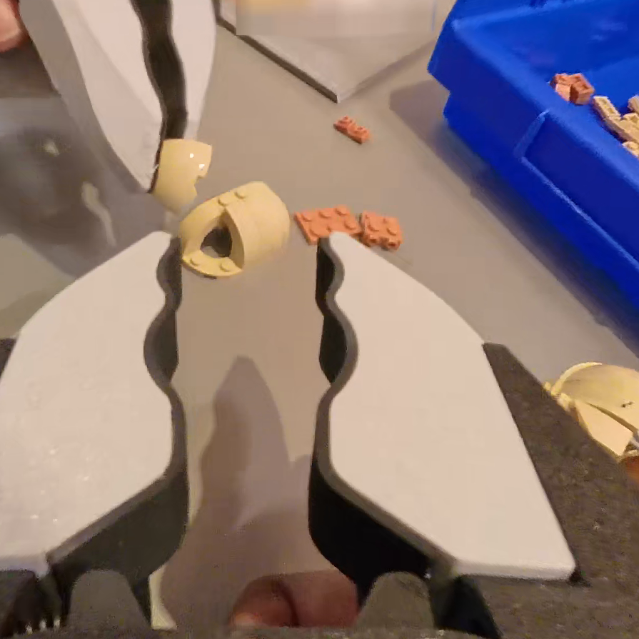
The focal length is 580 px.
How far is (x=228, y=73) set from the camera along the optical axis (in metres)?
0.279

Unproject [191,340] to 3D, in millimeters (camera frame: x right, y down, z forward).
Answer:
(-45, 6, 194)

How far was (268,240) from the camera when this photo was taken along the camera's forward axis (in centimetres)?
21.2

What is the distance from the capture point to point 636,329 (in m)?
0.255

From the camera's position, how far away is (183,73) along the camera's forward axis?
0.158 m

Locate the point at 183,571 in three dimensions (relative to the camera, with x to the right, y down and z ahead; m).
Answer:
(-0.038, 0.067, 0.157)

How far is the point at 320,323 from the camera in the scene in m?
0.213

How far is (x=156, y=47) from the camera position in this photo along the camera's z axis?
0.156m

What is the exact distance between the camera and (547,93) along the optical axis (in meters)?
0.241

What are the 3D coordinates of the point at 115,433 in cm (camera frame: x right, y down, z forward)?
(-2.8, 1.5, 7.6)

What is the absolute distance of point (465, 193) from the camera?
0.276 meters

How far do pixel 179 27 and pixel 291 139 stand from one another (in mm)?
110

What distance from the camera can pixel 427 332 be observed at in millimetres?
100
